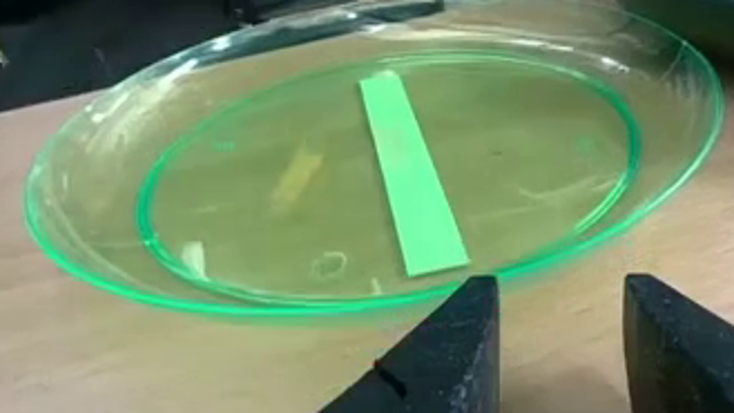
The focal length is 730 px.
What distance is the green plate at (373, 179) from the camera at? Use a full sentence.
Seen from the camera, the green plate at (373, 179) lies at a depth of 18.0 centimetres.
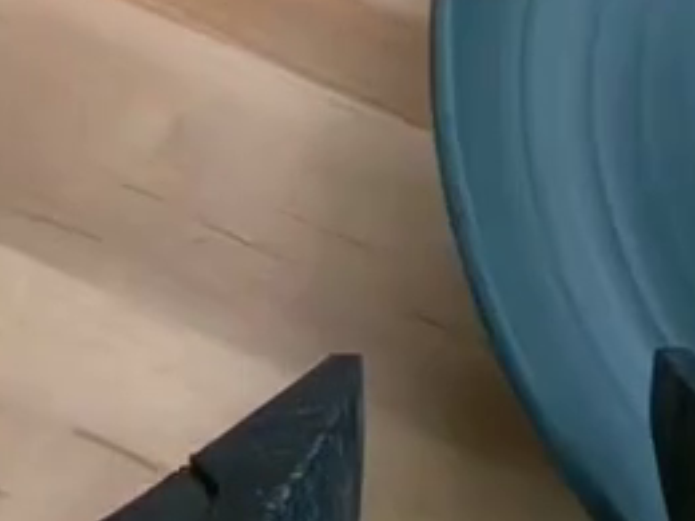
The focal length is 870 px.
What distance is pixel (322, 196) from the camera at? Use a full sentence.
Seen from the camera, pixel (322, 196) lies at a depth of 13.8 centimetres.
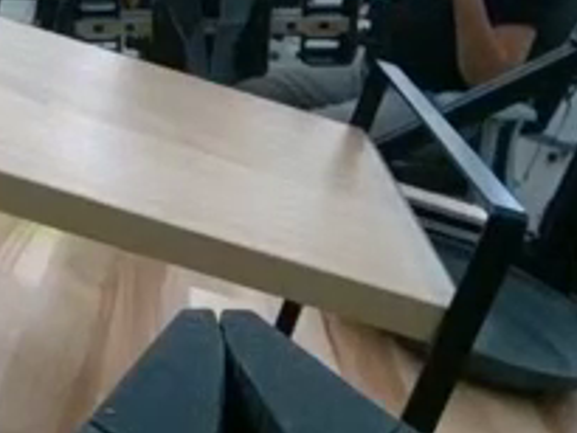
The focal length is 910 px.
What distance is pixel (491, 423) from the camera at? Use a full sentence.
Seen from the camera, pixel (491, 423) lies at a depth of 55.4 centimetres.
